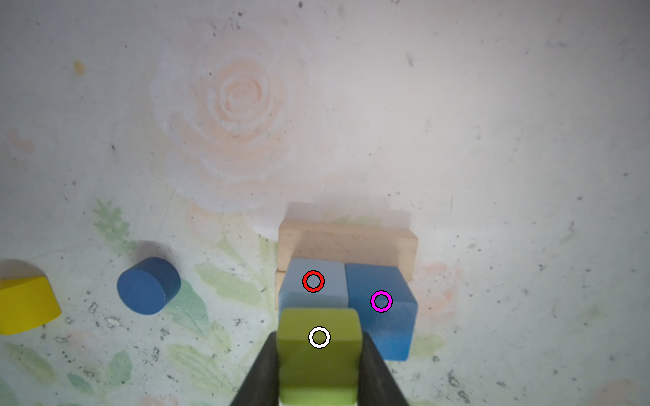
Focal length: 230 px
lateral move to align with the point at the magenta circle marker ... 2.8 cm to the right
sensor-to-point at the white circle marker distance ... 8.1 cm
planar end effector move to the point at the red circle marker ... 0.1 cm to the left / 1.4 cm up
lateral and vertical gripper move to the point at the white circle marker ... 0.1 cm to the right / 1.5 cm up
